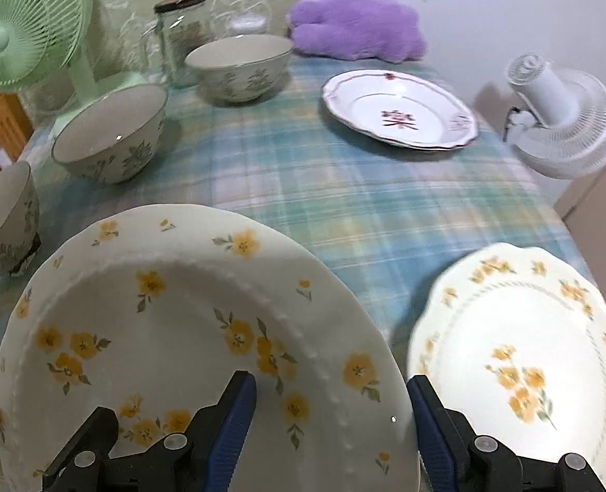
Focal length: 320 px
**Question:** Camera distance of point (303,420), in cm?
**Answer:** 10.3

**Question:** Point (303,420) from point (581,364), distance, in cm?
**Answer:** 23.4

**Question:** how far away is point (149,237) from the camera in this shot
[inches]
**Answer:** 4.8

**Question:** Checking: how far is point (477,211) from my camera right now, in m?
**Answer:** 0.272

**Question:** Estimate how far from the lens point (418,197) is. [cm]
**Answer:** 27.8

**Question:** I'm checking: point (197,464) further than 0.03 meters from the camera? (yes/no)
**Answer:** Yes.

